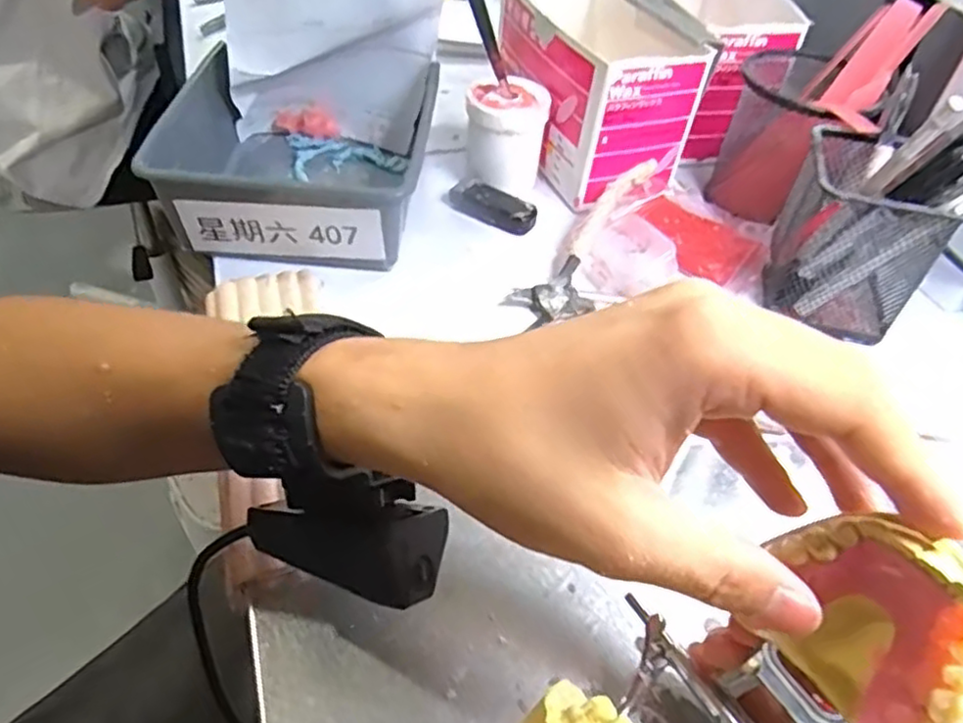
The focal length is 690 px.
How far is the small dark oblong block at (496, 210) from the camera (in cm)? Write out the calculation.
Endpoints: (451, 187), (534, 225)
Actual size ≈ 6.2 cm
Size in the image = √((534 − 451)² + (225 − 187)²) = 91 px
Distance = focal length × actual size / size in the image = 690 × 6.2 / 91 = 47.0 cm
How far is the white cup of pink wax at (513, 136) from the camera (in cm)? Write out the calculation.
Endpoints: (511, 76), (511, 194)
Actual size ≈ 8.2 cm
Size in the image = 194 − 76 = 118 px
Distance = focal length × actual size / size in the image = 690 × 8.2 / 118 = 47.9 cm
